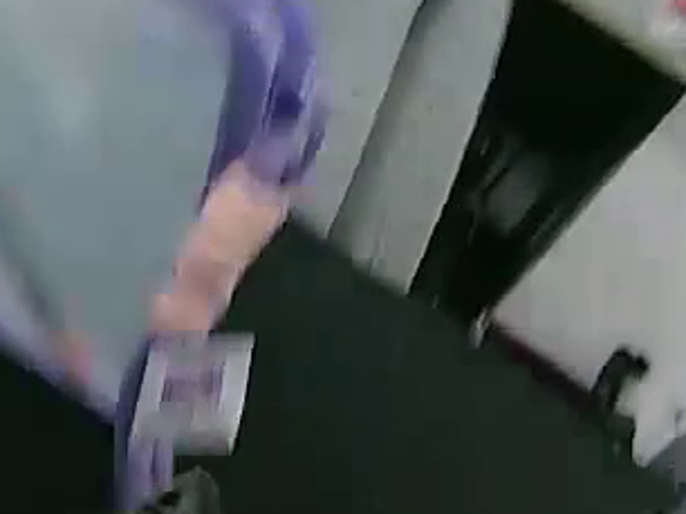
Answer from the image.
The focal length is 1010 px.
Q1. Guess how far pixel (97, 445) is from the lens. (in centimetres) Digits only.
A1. 32.1

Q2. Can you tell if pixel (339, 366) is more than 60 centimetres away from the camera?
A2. No

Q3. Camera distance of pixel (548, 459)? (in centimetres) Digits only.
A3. 42.3

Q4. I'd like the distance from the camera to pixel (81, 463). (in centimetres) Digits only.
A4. 31.3

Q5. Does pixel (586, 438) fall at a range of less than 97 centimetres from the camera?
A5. Yes

